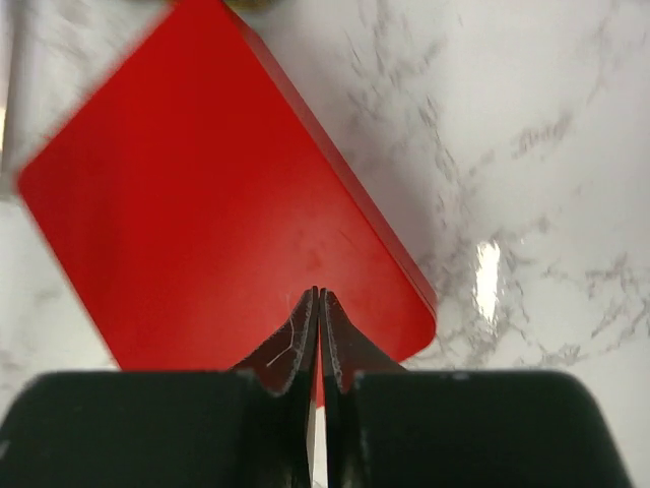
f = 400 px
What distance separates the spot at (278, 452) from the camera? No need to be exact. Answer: 5 centimeters
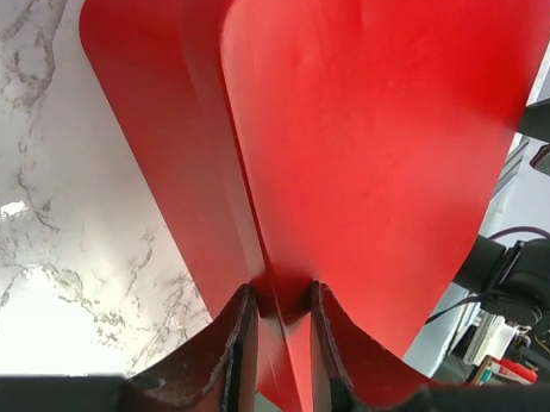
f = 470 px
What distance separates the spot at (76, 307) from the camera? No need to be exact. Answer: 17 centimeters
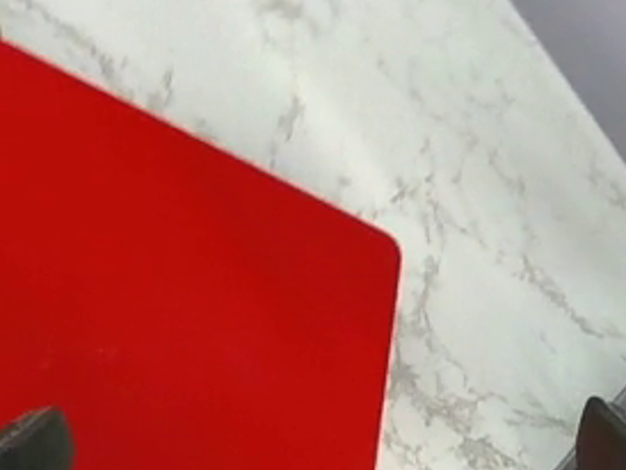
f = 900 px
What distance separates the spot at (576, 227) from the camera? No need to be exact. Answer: 72 centimeters
